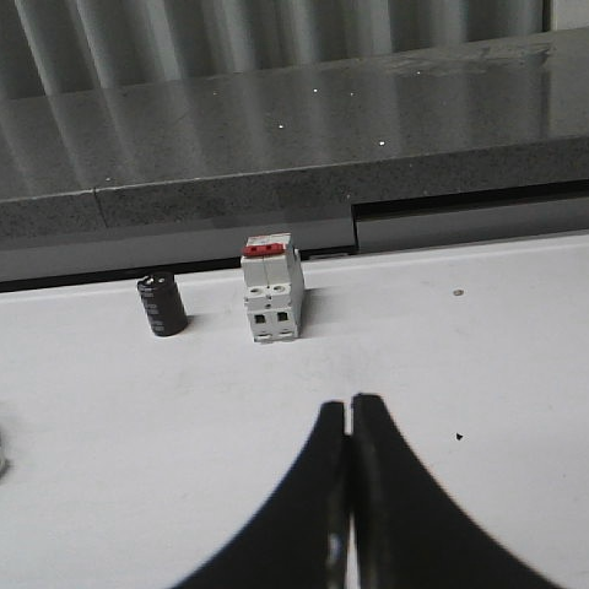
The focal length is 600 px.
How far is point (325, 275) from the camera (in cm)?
55.3
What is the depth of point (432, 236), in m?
0.576
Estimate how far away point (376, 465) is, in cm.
8.7
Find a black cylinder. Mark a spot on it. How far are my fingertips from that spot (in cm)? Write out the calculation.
Where the fingertips would meet: pixel (362, 446), depth ≈ 11.7 cm
Black cylinder: pixel (158, 291), depth ≈ 47.4 cm
Forward = object depth - fingertip depth = 47.4 - 11.7 = 35.7 cm
Right of the fingertips ≈ -15.0 cm
Down from the fingertips ≈ -2.3 cm
Distance = √(forward² + right² + down²) = √(35.7² + (-15.0)² + (-2.3)²) = 38.8 cm
